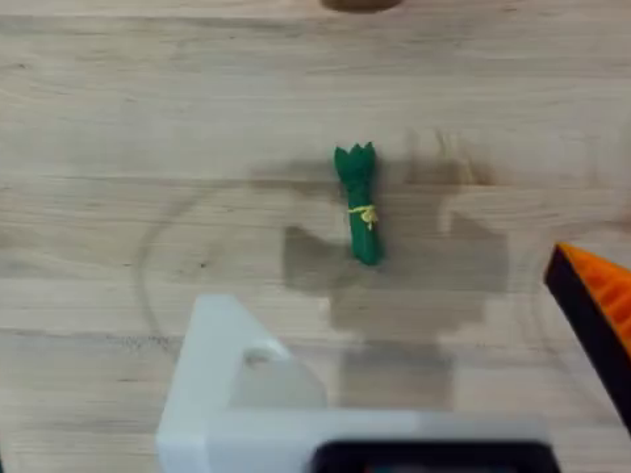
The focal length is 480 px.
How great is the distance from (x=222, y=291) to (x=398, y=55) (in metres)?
0.25

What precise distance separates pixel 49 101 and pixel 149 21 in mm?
113

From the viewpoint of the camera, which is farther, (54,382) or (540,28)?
(54,382)

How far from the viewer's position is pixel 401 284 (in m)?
0.42

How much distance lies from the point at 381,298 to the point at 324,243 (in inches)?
2.76

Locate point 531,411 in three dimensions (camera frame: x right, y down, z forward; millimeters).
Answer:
(190, 155, 417)

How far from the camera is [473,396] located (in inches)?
16.48

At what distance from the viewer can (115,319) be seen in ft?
1.42

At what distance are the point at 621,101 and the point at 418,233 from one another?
0.657ft

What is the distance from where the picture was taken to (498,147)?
405mm

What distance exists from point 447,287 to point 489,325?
0.163ft

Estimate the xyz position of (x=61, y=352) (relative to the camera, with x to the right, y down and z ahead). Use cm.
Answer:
(-23.1, 10.6, 43.8)

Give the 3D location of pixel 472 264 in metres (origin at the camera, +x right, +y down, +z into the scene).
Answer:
(0.136, 0.024, 0.411)

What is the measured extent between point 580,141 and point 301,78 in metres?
0.24

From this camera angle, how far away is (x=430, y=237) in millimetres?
412

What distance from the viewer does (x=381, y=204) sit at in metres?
0.41

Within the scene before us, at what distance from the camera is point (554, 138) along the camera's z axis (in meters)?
0.40

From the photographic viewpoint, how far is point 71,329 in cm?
43.6

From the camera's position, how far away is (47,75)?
1.392 feet
